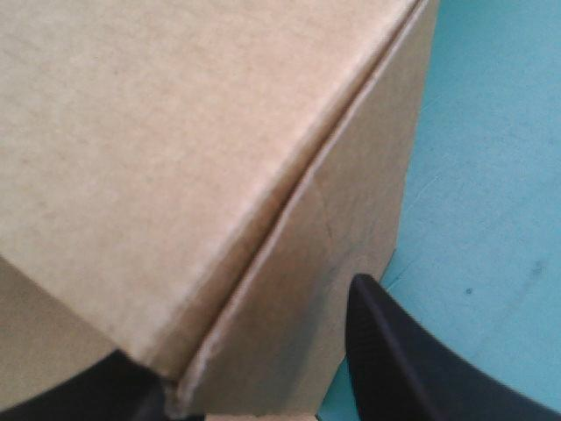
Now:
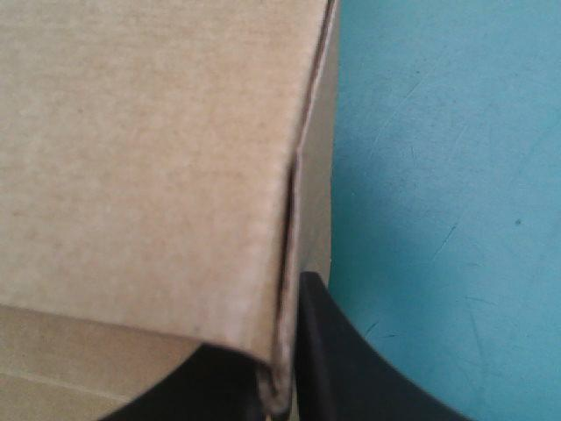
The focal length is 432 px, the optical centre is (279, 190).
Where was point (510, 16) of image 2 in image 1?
[491, 85]
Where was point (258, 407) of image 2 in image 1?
on the gripper
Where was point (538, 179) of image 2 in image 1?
[484, 247]
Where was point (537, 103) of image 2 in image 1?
[500, 171]
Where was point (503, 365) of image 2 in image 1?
out of view
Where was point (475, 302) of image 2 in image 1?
hidden
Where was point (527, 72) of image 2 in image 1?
[496, 139]
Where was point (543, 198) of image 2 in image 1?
[484, 268]
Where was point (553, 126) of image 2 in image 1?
[511, 198]
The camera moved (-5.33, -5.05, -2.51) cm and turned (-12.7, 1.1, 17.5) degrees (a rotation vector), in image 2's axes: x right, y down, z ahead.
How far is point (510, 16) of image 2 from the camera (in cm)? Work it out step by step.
Match in image 1: (491, 85)
Lens distortion: small
With the camera's turn undone = (491, 85) rotated by (12.7, -1.1, -17.5) degrees = (441, -87)
Parallax in y = -87 - 16 = -103 px
Pixels from centre = -87 - 190 = -277 px
Depth = (focal length * move down - pixels from centre * move ahead) / parallax = (432 * (-5.05) - (-277) * (-2.51)) / (-103) = (-2181.6 - 695.27) / (-103) = -2876.87 / (-103) = 27.9 cm
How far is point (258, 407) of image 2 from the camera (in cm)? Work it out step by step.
Match in image 1: it moves with the camera, so can't triangulate
Depth by eye ≈ 6.2 cm
